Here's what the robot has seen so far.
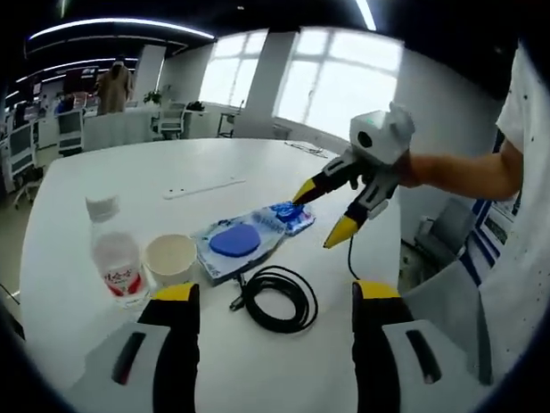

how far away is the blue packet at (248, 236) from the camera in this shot 0.38 meters.
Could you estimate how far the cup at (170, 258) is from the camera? 0.20 meters.
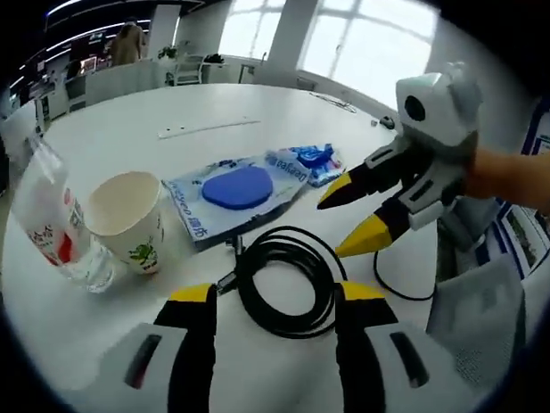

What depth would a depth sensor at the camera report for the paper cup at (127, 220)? 0.12 meters.
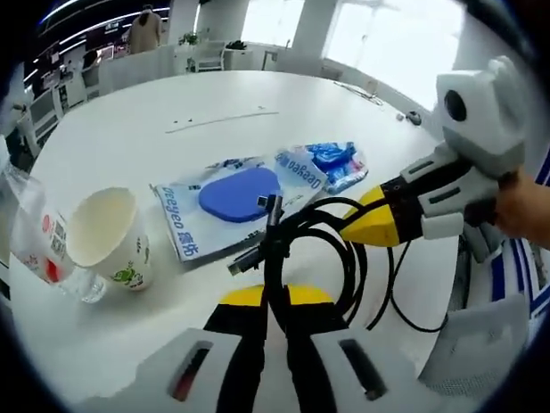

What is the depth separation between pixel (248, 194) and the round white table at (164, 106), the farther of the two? 0.16 meters.
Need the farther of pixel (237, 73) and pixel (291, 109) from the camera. Pixel (237, 73).
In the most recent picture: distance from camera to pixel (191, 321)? 0.13 meters.
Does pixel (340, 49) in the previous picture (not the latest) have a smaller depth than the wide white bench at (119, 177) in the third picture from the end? No.
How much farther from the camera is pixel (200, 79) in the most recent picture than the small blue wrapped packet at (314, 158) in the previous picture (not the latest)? 0.25 meters.
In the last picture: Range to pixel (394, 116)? 0.95 meters.
